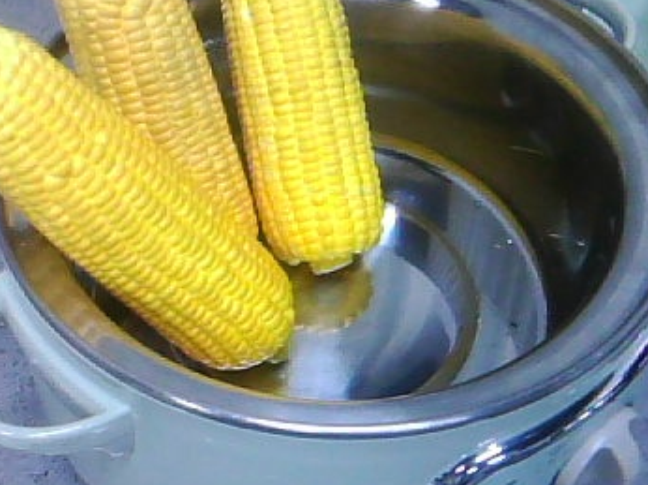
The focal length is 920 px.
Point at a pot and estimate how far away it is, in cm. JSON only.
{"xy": [472, 360], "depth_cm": 39.6}
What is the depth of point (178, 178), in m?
0.307
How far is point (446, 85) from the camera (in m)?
0.400
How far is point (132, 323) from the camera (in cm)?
33.6
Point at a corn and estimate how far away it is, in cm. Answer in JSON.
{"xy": [105, 193], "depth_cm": 28.6}
